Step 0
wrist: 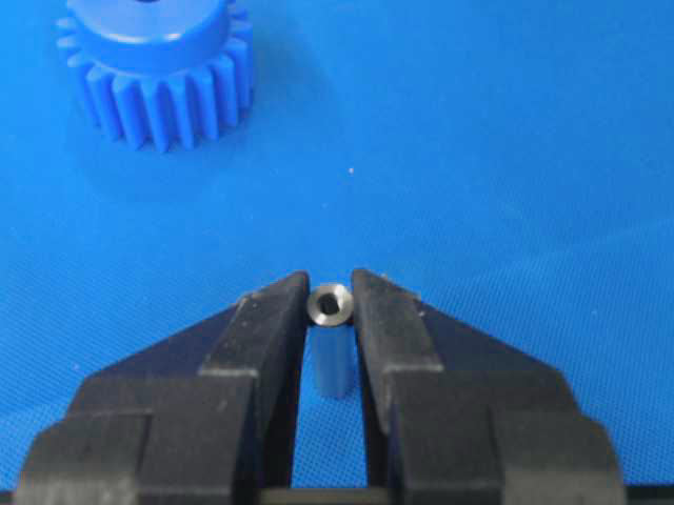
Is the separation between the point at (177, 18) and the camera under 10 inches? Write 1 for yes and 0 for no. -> 1
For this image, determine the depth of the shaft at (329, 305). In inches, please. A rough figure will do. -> 6 inches.
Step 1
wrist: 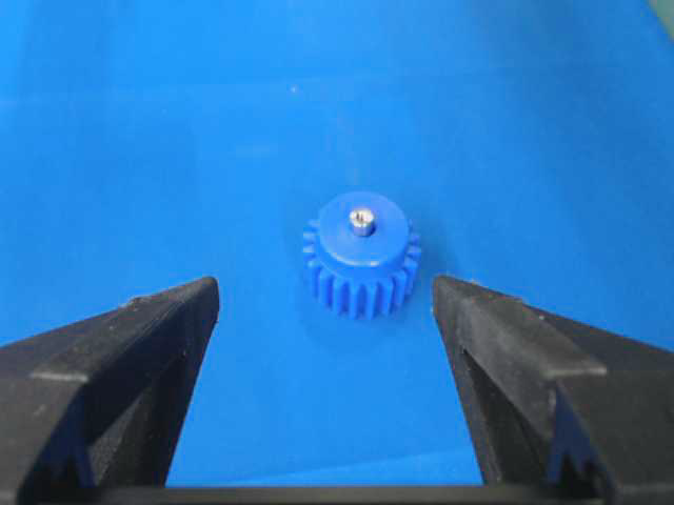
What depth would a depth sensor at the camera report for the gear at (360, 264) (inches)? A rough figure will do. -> 14 inches.
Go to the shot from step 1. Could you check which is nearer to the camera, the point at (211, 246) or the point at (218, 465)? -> The point at (218, 465).
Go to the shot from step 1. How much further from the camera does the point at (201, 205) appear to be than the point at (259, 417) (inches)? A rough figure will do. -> 3 inches.
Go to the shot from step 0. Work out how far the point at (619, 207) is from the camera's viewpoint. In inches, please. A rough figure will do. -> 9 inches.
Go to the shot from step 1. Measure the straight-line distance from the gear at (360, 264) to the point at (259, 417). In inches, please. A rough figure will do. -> 4 inches.
